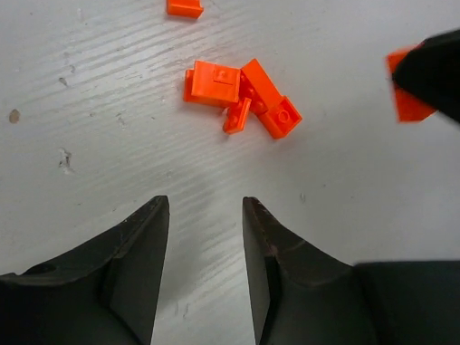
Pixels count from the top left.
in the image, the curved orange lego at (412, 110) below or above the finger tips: above
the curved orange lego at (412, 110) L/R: right
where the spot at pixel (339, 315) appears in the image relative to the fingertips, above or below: below
